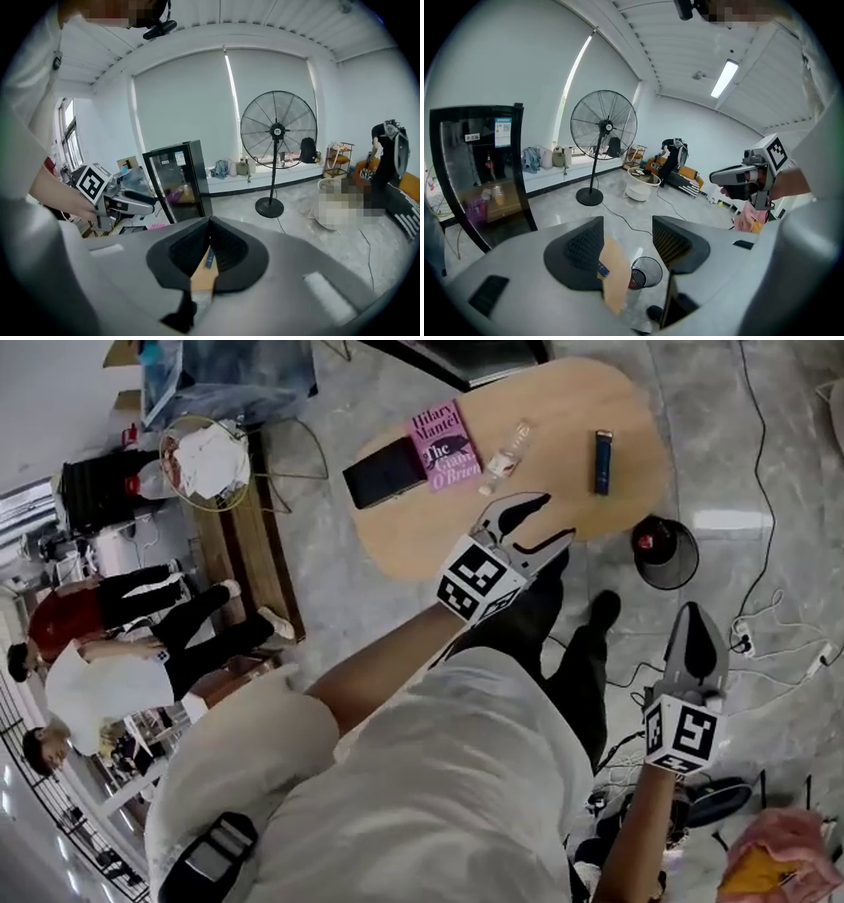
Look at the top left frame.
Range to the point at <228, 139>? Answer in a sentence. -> Relative to the camera, the point at <228, 139> sits at a depth of 155.8 cm.
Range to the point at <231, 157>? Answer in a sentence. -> Relative to the camera, the point at <231, 157> sits at a depth of 166.8 cm.
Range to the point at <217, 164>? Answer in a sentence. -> Relative to the camera, the point at <217, 164> sits at a depth of 163.7 cm.
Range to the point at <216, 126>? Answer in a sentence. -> Relative to the camera, the point at <216, 126> sits at a depth of 148.5 cm.
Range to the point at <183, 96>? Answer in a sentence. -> Relative to the camera, the point at <183, 96> sits at a depth of 131.6 cm.
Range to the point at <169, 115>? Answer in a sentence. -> Relative to the camera, the point at <169, 115> sits at a depth of 142.7 cm.
